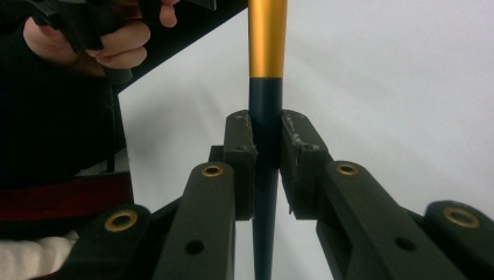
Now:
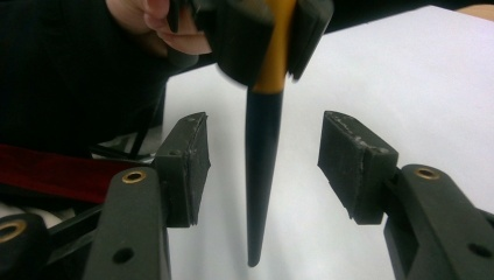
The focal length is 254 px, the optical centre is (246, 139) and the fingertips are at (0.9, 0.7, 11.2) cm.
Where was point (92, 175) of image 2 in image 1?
[75, 195]
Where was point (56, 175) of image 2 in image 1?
[44, 203]
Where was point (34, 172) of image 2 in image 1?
[24, 206]
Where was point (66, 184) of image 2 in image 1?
[56, 208]
